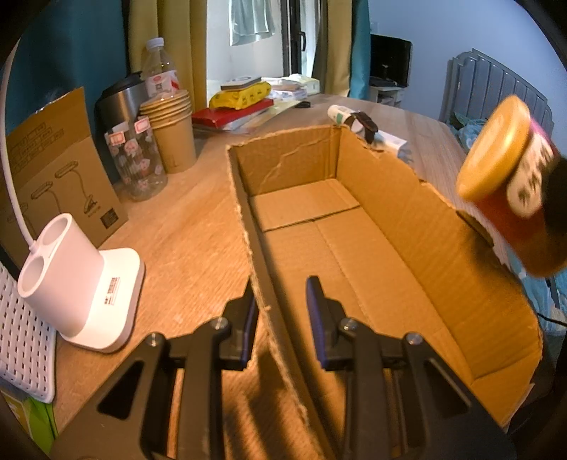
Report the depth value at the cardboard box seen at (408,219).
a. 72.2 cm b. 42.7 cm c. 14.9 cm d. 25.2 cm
c
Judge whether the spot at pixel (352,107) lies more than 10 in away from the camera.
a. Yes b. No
a
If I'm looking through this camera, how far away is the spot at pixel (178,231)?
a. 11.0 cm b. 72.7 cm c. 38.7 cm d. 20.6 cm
d
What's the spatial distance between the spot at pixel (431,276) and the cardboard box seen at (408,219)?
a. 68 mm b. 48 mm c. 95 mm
b
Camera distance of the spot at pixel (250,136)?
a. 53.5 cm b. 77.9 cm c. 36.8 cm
c
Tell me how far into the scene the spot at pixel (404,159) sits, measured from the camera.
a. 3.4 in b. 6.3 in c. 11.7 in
c
